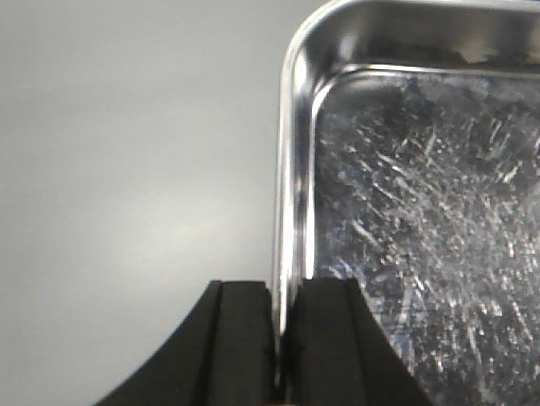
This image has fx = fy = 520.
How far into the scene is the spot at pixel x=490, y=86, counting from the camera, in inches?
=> 6.8 in.
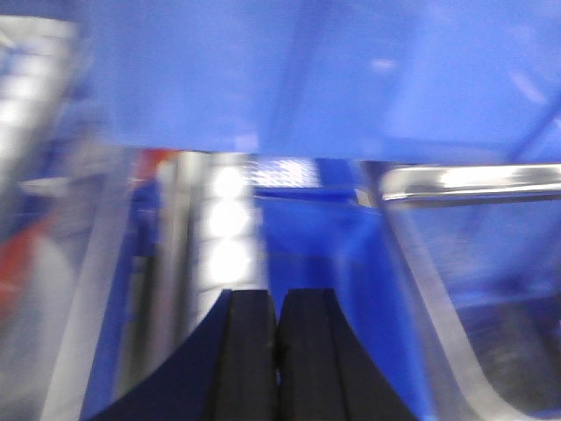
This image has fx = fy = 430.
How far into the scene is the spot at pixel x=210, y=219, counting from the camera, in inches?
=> 12.4 in.
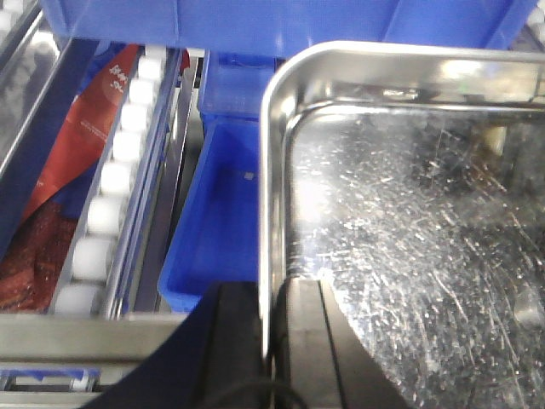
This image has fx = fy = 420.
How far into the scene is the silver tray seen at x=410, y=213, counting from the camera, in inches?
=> 6.8 in.
